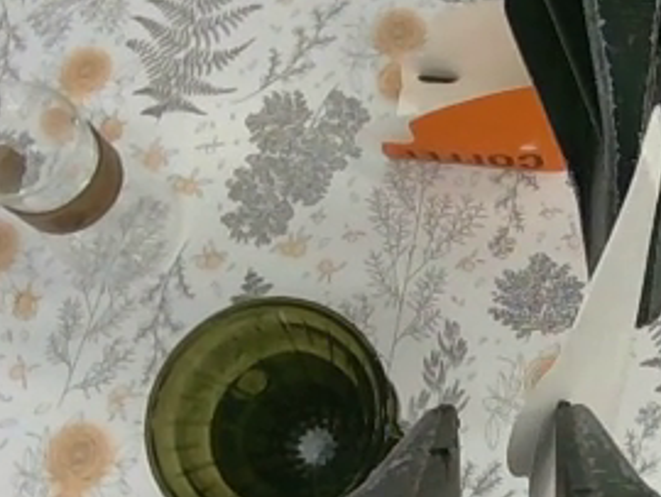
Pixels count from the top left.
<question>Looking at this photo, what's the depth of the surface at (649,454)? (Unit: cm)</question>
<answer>56.0 cm</answer>
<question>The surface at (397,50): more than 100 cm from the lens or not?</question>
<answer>Nope</answer>
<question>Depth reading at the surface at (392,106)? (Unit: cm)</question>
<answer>69.5 cm</answer>
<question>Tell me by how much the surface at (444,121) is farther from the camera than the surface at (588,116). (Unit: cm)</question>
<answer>41.1 cm</answer>
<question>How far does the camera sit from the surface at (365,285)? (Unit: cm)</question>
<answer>65.0 cm</answer>
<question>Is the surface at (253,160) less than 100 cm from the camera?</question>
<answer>Yep</answer>
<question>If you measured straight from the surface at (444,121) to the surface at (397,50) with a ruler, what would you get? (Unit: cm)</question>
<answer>14.0 cm</answer>
